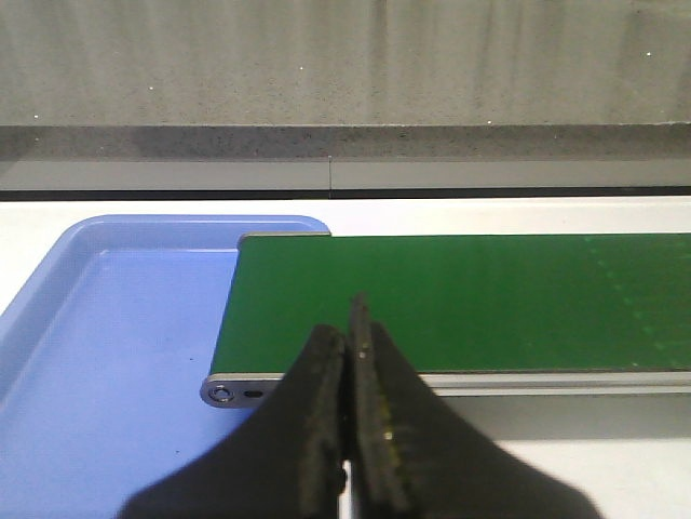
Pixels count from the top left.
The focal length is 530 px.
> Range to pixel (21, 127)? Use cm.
57.8 centimetres
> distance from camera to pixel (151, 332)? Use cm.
44.9 centimetres
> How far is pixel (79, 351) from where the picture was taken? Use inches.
16.9 inches
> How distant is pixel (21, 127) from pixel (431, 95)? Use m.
0.481 metres
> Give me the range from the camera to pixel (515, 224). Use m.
0.585 metres
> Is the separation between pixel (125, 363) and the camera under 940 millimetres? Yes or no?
yes
